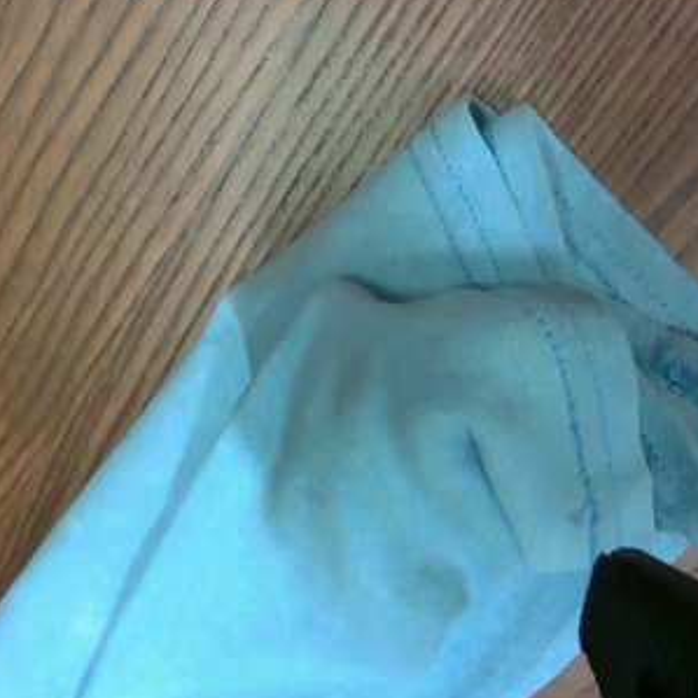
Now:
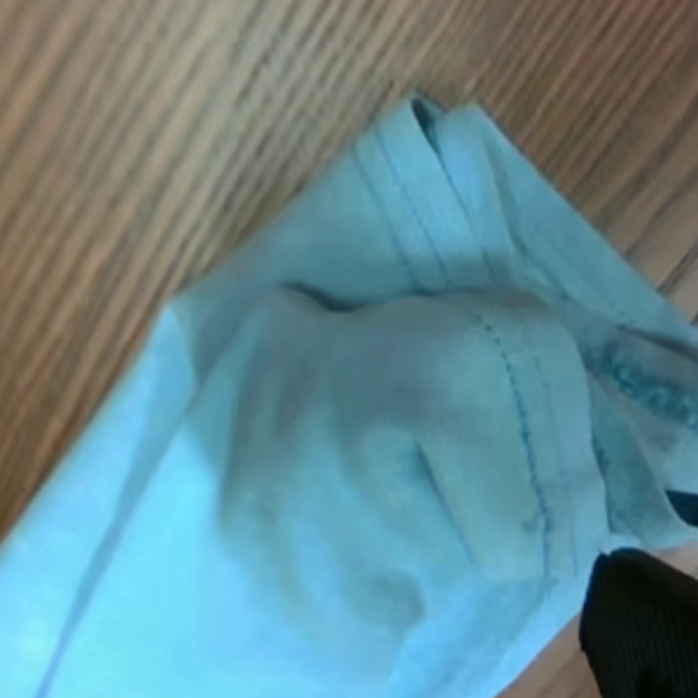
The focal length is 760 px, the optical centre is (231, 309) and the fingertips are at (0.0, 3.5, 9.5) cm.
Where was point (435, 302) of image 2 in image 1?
[489, 296]
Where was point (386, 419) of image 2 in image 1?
[438, 408]
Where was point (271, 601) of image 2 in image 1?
[318, 588]
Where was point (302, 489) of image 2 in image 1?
[354, 474]
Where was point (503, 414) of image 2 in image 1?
[553, 406]
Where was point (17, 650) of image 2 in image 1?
[67, 628]
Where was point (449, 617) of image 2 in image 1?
[493, 609]
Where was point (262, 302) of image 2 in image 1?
[318, 293]
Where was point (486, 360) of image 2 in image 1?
[538, 353]
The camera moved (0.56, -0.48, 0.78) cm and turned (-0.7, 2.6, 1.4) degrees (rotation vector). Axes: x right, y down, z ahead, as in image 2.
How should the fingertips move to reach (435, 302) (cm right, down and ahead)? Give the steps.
In image 1: (489, 296)
Lens distortion: small
With the camera's turn undone = (489, 296) rotated by (0.7, -2.6, -1.4) degrees = (451, 281)
Shift in y = 281 - 302 = -21 px
Pixels from centre = 281 - 309 = -28 px
Depth = (focal length * move down - pixels from centre * move ahead) / shift = (760 * (-0.48) - (-28) * 0.78) / (-21) = (-364.8 - (-21.84)) / (-21) = -342.96 / (-21) = 16.3 cm
Right of the camera = (x - centre x) * depth / focal length = (435 - 231) * 16.3 / 760 = 4.4 cm
Down from the camera = (y - centre y) * depth / focal length = (302 - 309) * 16.3 / 760 = -0.2 cm
Offset = (right, down, depth) - fingertips = (4.4, -0.2, 16.3) - (0.0, 3.5, 9.5) = (4.4, -3.7, 6.8) cm
Between the fingers? no
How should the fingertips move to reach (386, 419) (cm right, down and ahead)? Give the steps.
In image 1: (438, 408)
Lens distortion: small
With the camera's turn undone = (438, 408) rotated by (0.7, -2.6, -1.4) degrees = (403, 393)
Shift in y = 393 - 419 = -26 px
Pixels from centre = 393 - 309 = 84 px
Depth = (focal length * move down - pixels from centre * move ahead) / shift = (760 * (-0.48) - 84 * 0.78) / (-26) = (-364.8 - 65.52) / (-26) = -430.32 / (-26) = 16.6 cm
Right of the camera = (x - centre x) * depth / focal length = (386 - 231) * 16.6 / 760 = 3.4 cm
Down from the camera = (y - centre y) * depth / focal length = (419 - 309) * 16.6 / 760 = 2.4 cm
Offset = (right, down, depth) - fingertips = (3.4, 2.4, 16.6) - (0.0, 3.5, 9.5) = (3.4, -1.1, 7.1) cm
Between the fingers? no
